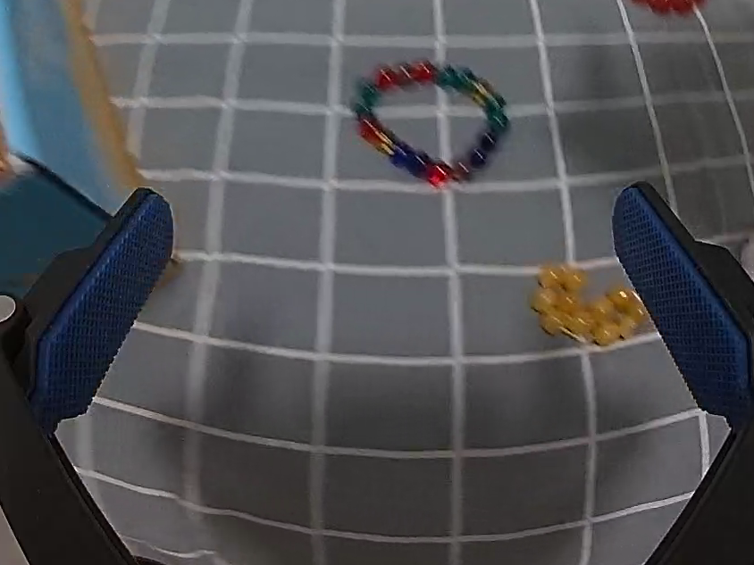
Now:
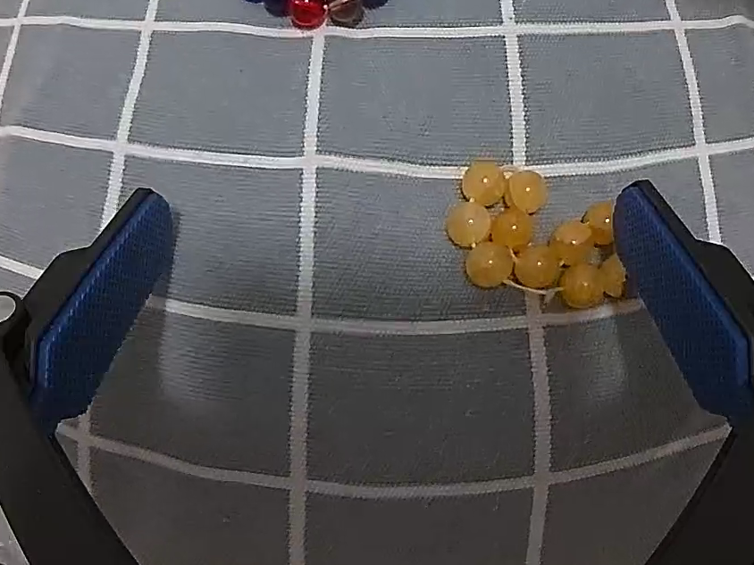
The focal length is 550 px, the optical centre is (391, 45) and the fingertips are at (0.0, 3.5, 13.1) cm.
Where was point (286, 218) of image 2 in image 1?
[441, 307]
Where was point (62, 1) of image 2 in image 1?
[252, 162]
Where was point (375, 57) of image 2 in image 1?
[485, 203]
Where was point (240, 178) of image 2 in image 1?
[410, 283]
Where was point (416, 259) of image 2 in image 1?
[516, 321]
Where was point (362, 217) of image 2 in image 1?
[484, 301]
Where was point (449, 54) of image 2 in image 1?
[528, 199]
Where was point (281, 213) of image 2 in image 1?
[438, 304]
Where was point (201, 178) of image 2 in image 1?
[383, 284]
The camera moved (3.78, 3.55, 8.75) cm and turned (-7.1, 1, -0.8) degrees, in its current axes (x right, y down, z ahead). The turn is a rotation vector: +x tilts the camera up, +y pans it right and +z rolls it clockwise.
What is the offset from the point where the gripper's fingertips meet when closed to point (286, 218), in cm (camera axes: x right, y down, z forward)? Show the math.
Same point in image 1: (441, 307)
Lens distortion: significant, but it mostly cancels in the depth
Corrected for the turn = (441, 307) rotated by (7.1, -1, 0.8) degrees = (426, 228)
Disparity in x = 426 - 286 = 140 px
Pixels from centre = 426 - 391 = 35 px
Depth = (focal length × move right - pixels from centre × move ahead) / disparity = (550 × 3.78 - 35 × 8.75) / 140 = (2079 - 306.25) / 140 = 1772.75 / 140 = 12.7 cm
Right of the camera ≈ -2.5 cm
Down from the camera ≈ 4.2 cm
From the fingertips = (right, down, depth) - fingertips = (-2.5, 4.2, 12.7) - (0.0, 3.5, 13.1) = (-2.5, 0.7, -0.4) cm
Would the fingertips close on that exact spot? maybe
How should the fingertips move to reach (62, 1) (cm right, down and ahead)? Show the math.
Same point in image 1: (252, 162)
Lens distortion: too large to triangulate
Depth by eye ≈ 15.0 cm
Right of the camera ≈ -10.4 cm
Down from the camera ≈ -1.4 cm
From the fingertips = (right, down, depth) - fingertips = (-10.4, -1.4, 15.0) - (0.0, 3.5, 13.1) = (-10.4, -4.9, 1.9) cm
Would the fingertips close on that exact spot? no
